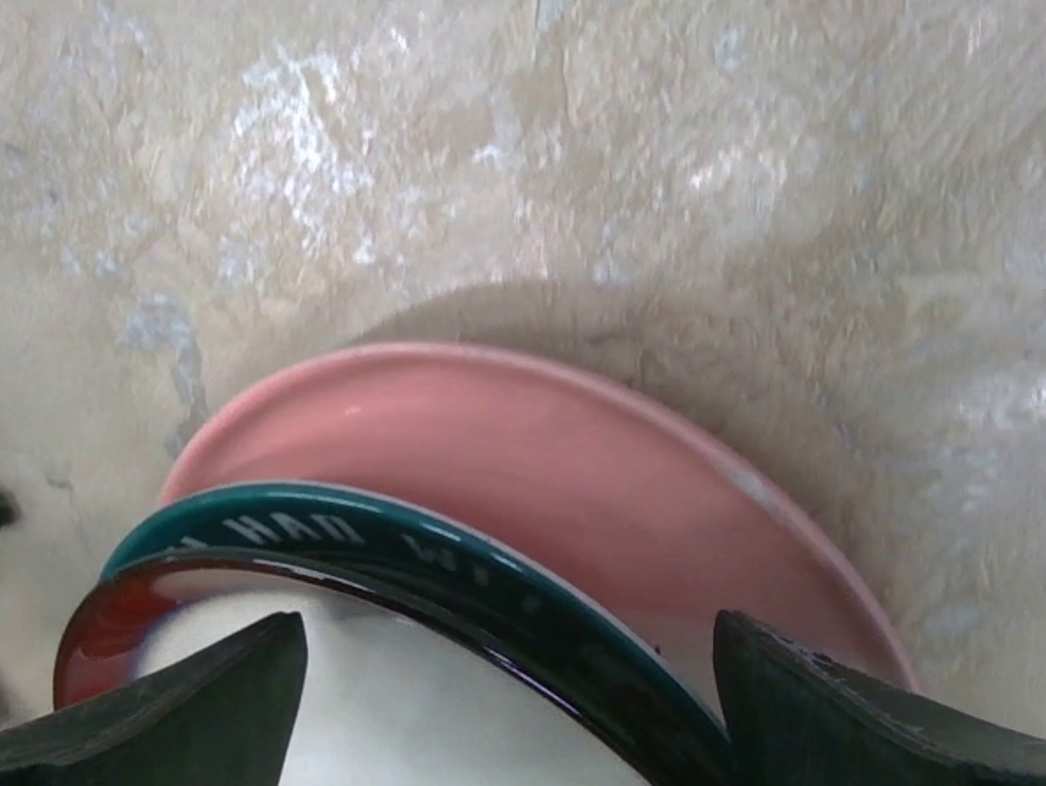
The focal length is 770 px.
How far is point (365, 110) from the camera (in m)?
0.177
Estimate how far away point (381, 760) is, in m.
0.171
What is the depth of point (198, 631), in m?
0.177
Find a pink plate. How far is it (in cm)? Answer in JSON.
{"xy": [472, 430], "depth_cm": 16.4}
